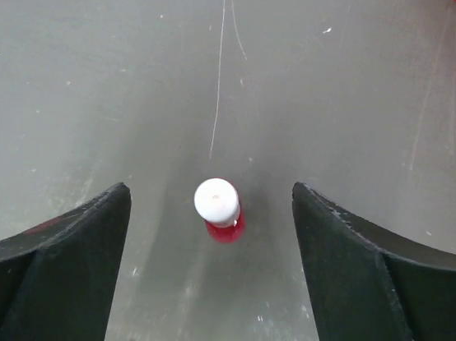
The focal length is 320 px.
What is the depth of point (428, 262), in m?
0.06
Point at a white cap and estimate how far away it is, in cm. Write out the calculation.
Pixel: (216, 199)
Edges: (217, 178), (217, 225)
Apparent size = 225 − 178 = 47 px
Real size ≈ 1.6 cm
Depth = focal length × real size / apparent size = 320 × 1.6 / 47 = 10.9 cm
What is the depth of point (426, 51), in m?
0.21
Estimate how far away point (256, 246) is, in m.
0.19
